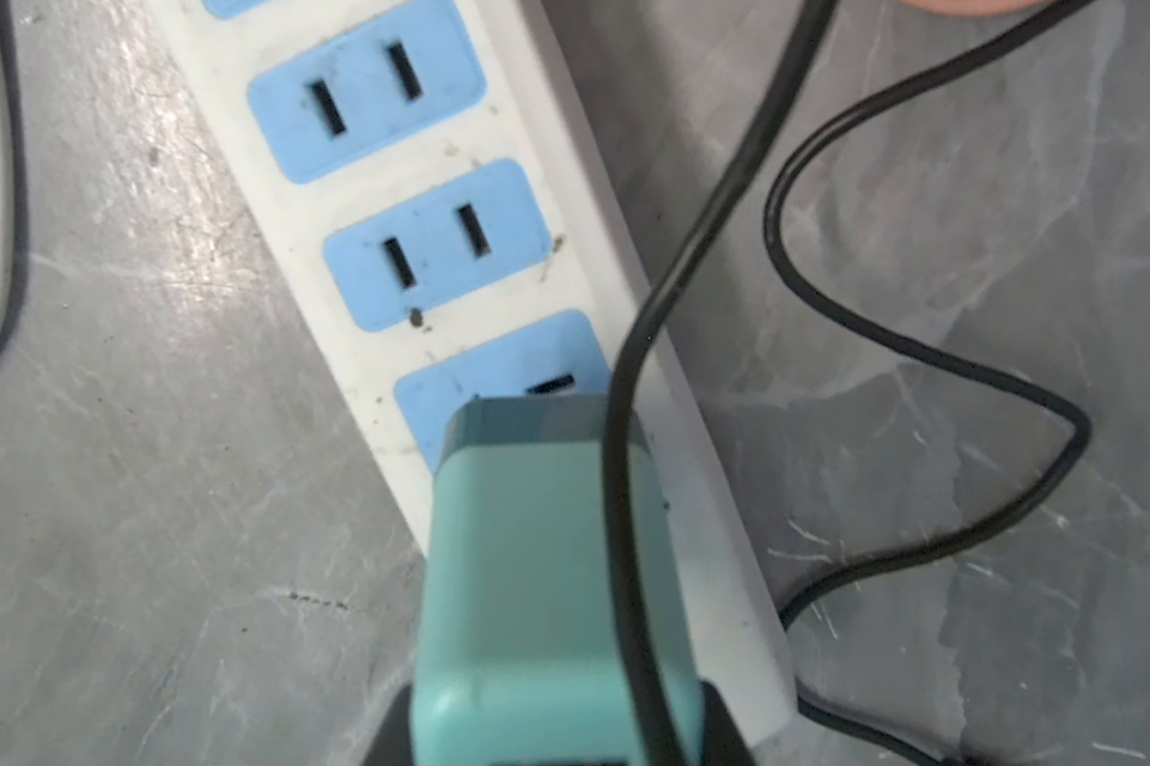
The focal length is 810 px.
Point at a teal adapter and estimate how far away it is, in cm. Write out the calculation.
Pixel: (530, 757)
Edges: (410, 701), (623, 679)
Apparent size = √((623 - 410)² + (701 - 679)²) = 214 px
Actual size ≈ 1.8 cm
Distance = focal length × actual size / apparent size = 810 × 1.8 / 214 = 6.8 cm
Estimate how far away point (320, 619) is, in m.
0.18
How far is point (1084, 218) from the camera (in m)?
0.15
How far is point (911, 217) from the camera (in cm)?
14.7
